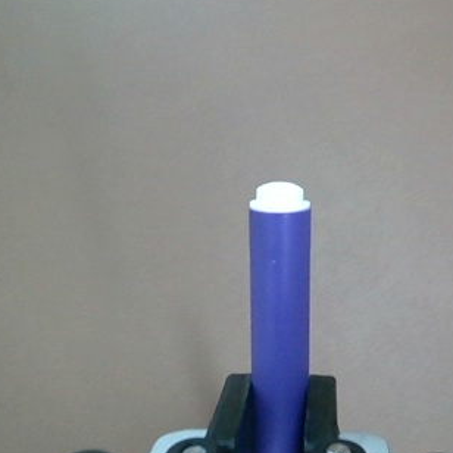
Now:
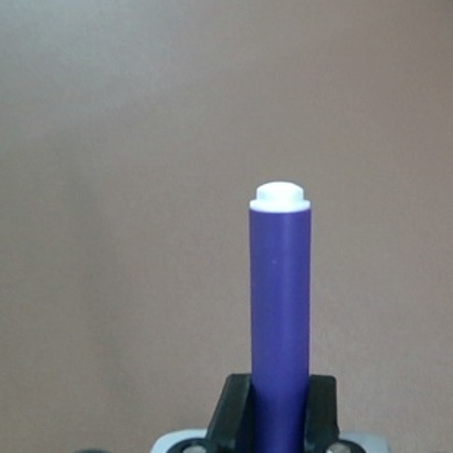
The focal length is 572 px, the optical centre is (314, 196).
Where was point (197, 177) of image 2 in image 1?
hidden
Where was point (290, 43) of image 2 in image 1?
[368, 36]
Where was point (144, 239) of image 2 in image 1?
[223, 250]
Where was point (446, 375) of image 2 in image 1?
out of view
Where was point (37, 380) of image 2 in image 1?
[131, 382]
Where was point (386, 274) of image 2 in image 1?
[448, 301]
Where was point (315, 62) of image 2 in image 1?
[393, 61]
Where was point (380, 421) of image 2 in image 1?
[433, 442]
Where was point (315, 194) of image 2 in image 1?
[386, 213]
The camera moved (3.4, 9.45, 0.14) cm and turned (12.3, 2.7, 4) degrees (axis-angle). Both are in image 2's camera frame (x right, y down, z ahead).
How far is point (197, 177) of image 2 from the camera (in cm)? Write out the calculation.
In image 1: hidden, so can't triangulate
Depth by eye ≈ 38.7 cm
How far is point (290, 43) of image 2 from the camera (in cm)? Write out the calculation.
In image 1: (368, 36)
Lens distortion: small
Without the rotation = (368, 36) rotated by (-12.3, -2.7, -4) degrees = (333, 161)
Parallax in y = 161 - 43 = 118 px
Pixels from centre = 161 - 196 = -35 px
Depth = (focal length * move down - pixels from centre * move ahead) / parallax = (572 * 9.45 - (-35) * 0.14) / 118 = (5405.4 - (-4.9)) / 118 = 5410.3 / 118 = 45.9 cm
